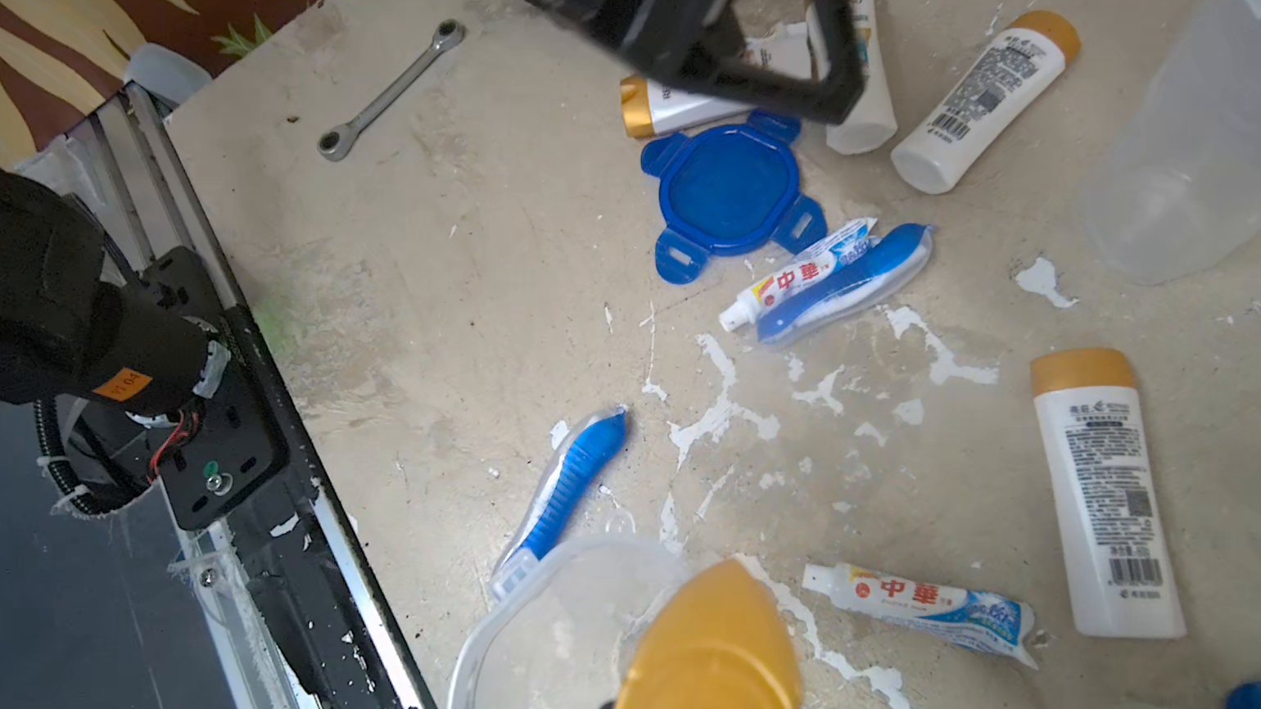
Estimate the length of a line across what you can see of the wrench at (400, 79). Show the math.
Actual size ≈ 14.1 cm
Opposite edges: (323, 156), (458, 22)
Size in pixels = √((458 − 323)² + (156 − 22)²) = 190 px
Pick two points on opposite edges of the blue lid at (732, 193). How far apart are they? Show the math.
Actual size ≈ 8.4 cm
Opposite edges: (662, 213), (798, 176)
Size in pixels = √((798 − 662)² + (213 − 176)²) = 141 px
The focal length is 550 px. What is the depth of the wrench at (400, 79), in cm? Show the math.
Distance = focal length × actual size / size in pixels = 550 × 14.1 / 190 = 40.8 cm
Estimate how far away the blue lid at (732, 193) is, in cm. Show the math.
Distance = focal length × actual size / size in pixels = 550 × 8.4 / 141 = 32.8 cm
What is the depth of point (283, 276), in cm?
39.0
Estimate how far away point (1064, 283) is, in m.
0.291
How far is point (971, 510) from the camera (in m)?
0.267
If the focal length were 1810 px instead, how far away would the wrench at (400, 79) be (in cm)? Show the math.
Distance = focal length × actual size / size in pixels = 1810 × 14.1 / 190 = 134.3 cm
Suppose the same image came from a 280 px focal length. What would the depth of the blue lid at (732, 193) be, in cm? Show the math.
Distance = focal length × actual size / size in pixels = 280 × 8.4 / 141 = 16.7 cm
